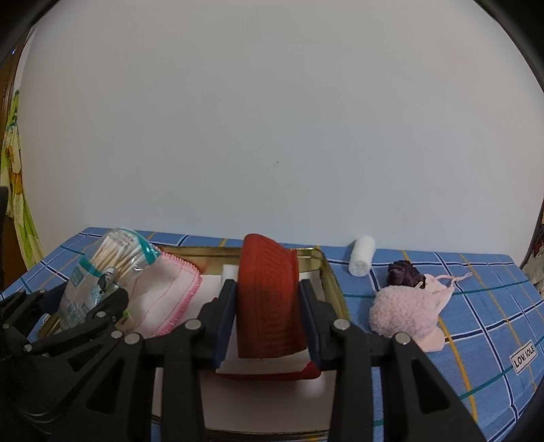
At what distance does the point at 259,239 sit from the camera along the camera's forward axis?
0.135 meters

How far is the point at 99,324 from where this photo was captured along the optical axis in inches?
3.36

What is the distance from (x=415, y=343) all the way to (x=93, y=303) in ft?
0.616

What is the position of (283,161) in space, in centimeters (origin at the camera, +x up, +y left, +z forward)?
(10.5, -2.5, 29.9)

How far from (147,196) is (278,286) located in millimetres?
363

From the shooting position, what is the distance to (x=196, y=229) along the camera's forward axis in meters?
0.373

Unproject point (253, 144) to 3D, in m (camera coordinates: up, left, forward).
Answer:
(0.132, 0.020, 0.295)

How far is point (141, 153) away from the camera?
1.079ft

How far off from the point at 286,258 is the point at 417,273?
0.215 metres

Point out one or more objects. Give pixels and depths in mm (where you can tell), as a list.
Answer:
- ribbed red cloth (267,298): 109 mm
- gauze roll (362,256): 266 mm
- tablecloth (475,339)

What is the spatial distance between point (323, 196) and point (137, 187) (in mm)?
357

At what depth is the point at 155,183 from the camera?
35.1 cm

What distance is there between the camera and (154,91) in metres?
0.274

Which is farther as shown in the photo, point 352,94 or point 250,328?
point 352,94

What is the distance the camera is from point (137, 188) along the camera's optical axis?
1.187ft

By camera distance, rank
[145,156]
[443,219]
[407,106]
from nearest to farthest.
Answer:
[407,106] < [443,219] < [145,156]

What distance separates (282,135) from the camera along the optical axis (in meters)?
0.282

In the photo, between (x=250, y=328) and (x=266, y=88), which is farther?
(x=266, y=88)
